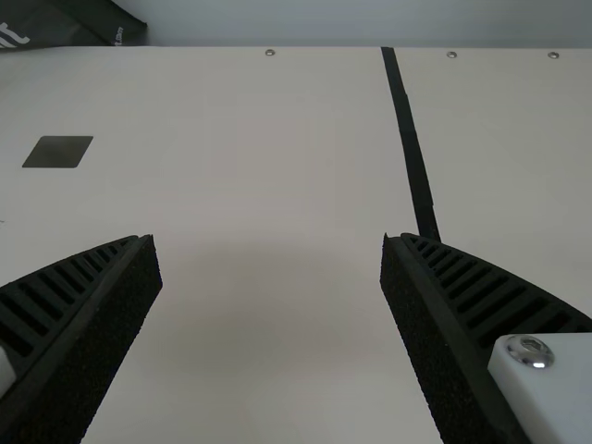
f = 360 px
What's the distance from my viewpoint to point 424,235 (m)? About 0.325 metres.
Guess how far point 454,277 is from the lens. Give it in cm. It's roughly 10.6 centimetres from the lens.
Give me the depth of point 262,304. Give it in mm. I'd estimate 281 millimetres.
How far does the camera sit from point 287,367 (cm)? Maybe 25.4 centimetres.
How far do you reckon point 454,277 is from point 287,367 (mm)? roughly 180 millimetres
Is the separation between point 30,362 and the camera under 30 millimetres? no
